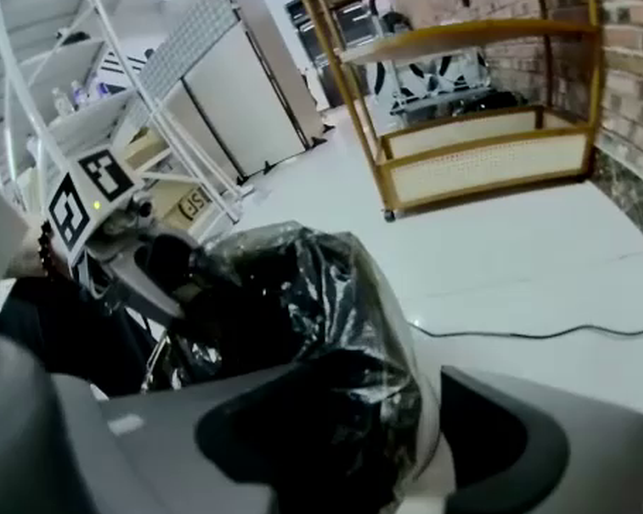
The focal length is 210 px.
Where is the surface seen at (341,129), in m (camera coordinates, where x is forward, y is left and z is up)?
(2.156, -0.162, 1.392)

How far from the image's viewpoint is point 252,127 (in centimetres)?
192.9

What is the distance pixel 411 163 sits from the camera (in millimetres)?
489

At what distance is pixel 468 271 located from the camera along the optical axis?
1.277ft

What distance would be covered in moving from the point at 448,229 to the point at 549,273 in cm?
27.2

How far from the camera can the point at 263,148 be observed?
2.076 metres

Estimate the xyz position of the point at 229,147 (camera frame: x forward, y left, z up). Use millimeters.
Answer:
(2163, 1010, 1145)

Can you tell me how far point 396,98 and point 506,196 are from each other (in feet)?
3.074

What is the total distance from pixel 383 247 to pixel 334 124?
2.623 m

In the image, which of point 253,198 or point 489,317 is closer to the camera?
point 489,317

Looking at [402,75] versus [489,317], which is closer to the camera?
[489,317]

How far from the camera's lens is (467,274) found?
386 mm

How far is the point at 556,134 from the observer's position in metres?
0.291

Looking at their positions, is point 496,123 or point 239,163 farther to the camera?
point 239,163

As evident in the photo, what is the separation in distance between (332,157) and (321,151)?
34.9 cm

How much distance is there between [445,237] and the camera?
19.02 inches

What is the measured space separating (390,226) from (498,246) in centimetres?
31.4

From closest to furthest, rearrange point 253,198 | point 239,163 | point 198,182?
point 198,182 < point 253,198 < point 239,163

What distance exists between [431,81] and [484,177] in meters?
0.932

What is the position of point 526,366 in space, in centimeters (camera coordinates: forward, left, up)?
(21.4, -31.5, -17.8)

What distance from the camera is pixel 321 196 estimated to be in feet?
3.393

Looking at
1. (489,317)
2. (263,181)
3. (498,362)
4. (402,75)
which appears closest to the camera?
(498,362)

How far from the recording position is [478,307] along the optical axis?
1.078 feet
